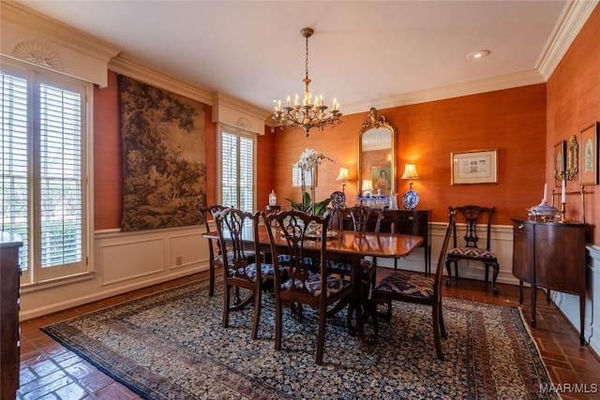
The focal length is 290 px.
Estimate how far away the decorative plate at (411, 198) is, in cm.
419.5
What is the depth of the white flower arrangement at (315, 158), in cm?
266.6
